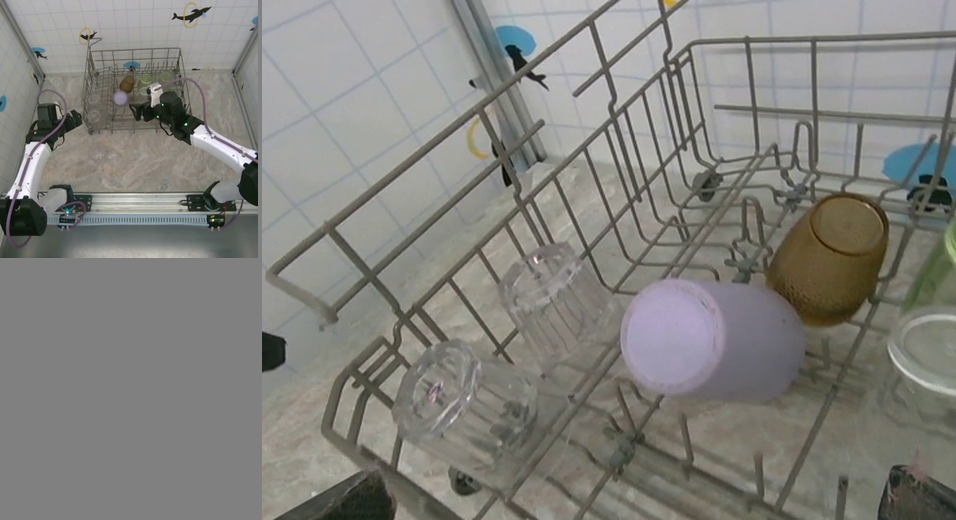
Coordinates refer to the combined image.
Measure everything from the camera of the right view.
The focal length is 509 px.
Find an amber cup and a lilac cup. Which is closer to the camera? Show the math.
Amber cup: pixel (833, 259), depth ≈ 31.2 cm
Lilac cup: pixel (717, 339), depth ≈ 24.6 cm
Compare the depths: 24.6 < 31.2
Closer: lilac cup
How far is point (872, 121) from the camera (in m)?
0.477
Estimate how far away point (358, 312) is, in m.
0.632
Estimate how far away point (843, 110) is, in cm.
48.6
